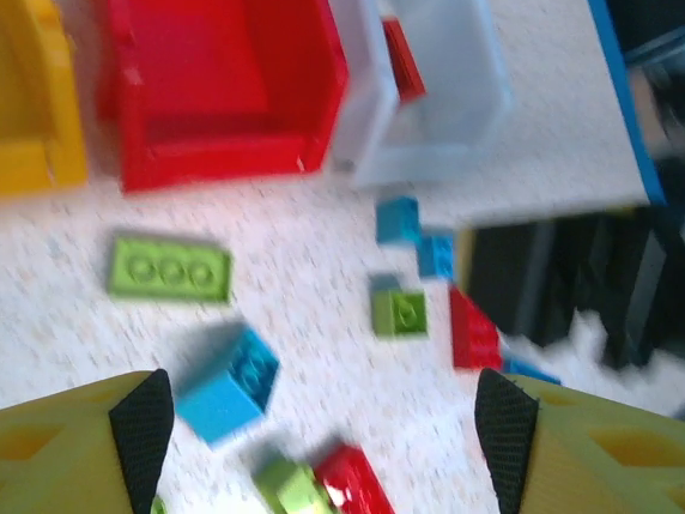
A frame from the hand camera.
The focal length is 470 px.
To reach the green lego at (152, 267), the yellow bin at (8, 129) would have to move horizontally in the image, toward the right.
Since the blue brick at (229, 394) won't move, the yellow bin at (8, 129) must go to the right in the image to meet it.
The answer for where the blue brick at (229, 394) is vertically in the image relative to the yellow bin at (8, 129) is down.
In this shot, the vertical image direction of the yellow bin at (8, 129) with respect to the green lego at (152, 267) is up.
